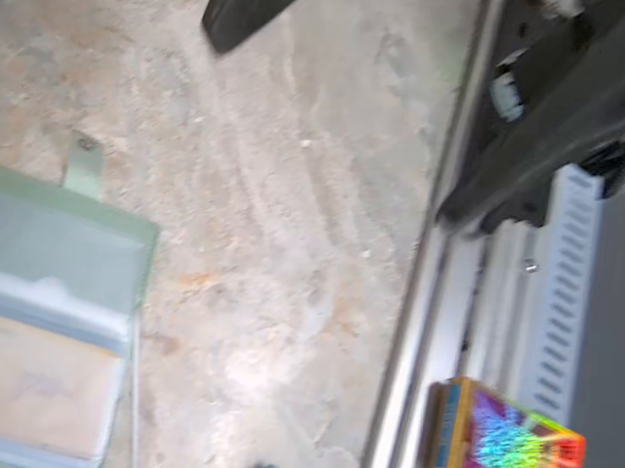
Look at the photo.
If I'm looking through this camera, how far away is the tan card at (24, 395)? About 26.2 centimetres.
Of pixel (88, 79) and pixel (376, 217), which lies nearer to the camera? Pixel (88, 79).
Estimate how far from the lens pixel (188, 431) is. About 31.9 centimetres.
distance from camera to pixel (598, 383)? About 49.0 centimetres.
